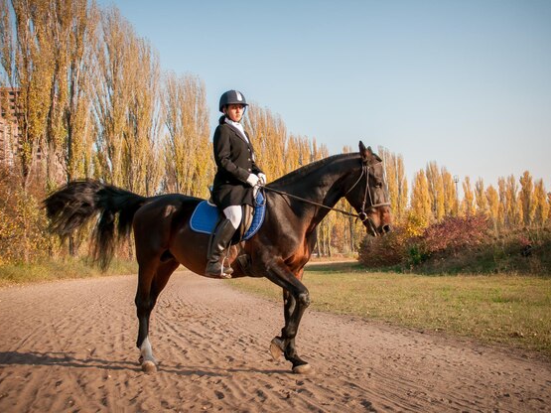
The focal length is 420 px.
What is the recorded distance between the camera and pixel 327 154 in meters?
60.8

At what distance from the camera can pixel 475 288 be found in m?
14.7

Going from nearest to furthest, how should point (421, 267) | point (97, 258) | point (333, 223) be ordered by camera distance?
point (97, 258) → point (421, 267) → point (333, 223)

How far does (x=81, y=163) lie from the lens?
29632 millimetres

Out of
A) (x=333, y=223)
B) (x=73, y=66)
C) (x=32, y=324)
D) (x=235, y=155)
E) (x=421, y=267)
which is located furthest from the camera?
(x=333, y=223)

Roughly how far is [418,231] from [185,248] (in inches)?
929

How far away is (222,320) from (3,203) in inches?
643

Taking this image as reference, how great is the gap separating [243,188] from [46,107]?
24.9 metres

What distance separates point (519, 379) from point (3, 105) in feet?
90.4

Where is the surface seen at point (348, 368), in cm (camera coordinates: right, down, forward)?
(95, 210, 544)

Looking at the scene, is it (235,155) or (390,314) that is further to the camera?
(390,314)

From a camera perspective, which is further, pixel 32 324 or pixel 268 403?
pixel 32 324

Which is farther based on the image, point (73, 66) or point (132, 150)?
point (132, 150)

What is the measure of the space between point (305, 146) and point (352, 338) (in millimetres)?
51151

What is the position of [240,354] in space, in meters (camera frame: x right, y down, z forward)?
(-0.52, 2.24, 6.35)

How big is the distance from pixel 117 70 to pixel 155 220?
3104 centimetres

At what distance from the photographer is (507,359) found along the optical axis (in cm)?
589

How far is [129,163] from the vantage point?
3472cm

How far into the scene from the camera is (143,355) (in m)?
5.79

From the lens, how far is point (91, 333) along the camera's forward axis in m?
8.38

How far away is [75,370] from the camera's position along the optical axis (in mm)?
5619

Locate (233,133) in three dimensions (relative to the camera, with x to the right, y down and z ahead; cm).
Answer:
(-59, -103, 593)

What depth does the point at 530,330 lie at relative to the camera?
768 cm
